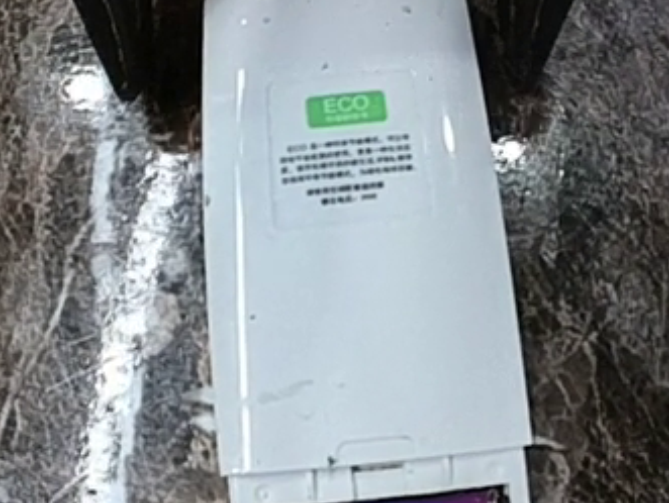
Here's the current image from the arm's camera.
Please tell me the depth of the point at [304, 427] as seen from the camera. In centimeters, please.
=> 11.4 cm.
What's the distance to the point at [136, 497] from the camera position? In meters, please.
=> 0.127 m.
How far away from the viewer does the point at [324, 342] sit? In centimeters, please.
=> 11.7 cm.
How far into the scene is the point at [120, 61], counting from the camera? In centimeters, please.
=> 13.0 cm.
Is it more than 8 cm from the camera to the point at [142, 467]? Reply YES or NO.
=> YES.
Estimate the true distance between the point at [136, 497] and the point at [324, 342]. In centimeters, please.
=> 5.1 cm.
